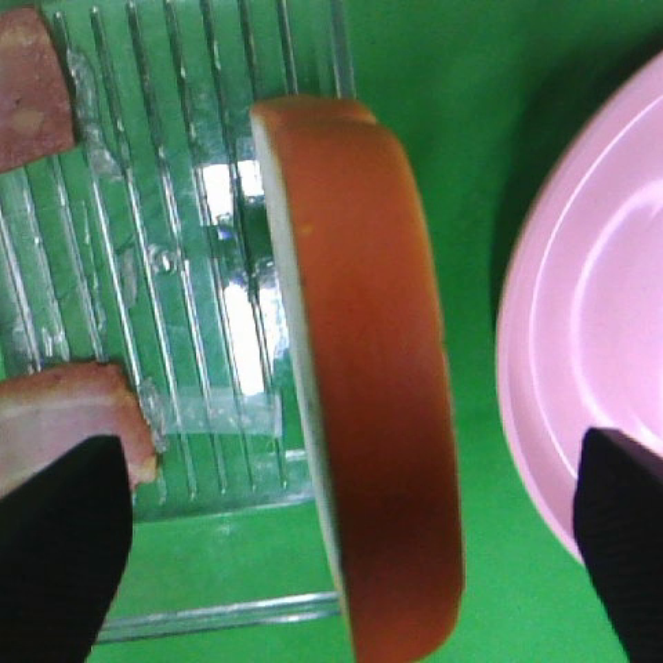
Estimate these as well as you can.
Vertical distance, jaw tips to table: 11.2 centimetres
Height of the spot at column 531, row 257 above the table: 2.2 centimetres
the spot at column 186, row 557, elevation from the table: 0.0 centimetres
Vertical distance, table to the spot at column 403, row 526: 13.7 centimetres
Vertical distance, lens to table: 22.0 centimetres
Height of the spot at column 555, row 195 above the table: 2.5 centimetres
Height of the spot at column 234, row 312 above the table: 0.0 centimetres
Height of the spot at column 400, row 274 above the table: 12.9 centimetres
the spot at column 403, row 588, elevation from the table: 13.7 centimetres
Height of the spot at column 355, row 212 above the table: 12.6 centimetres
